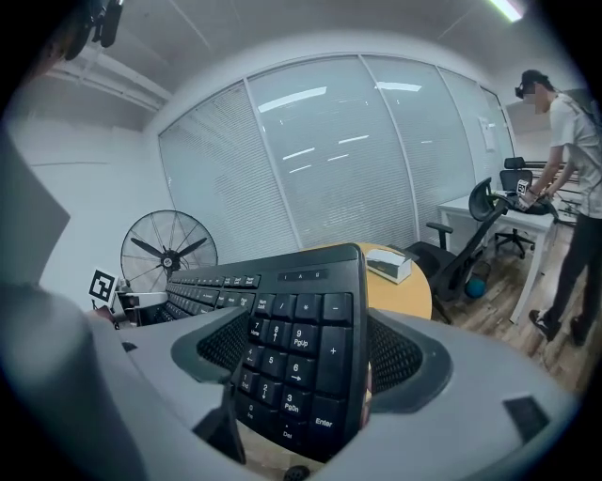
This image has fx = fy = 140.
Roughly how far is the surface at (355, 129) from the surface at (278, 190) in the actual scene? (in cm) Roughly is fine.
76 centimetres.
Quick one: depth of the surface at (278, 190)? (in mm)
1040 millimetres.
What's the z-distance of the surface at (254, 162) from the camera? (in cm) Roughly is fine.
98 centimetres.
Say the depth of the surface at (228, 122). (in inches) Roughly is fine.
35 inches.
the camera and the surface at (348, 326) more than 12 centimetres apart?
No.
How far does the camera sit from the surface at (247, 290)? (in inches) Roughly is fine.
5 inches.
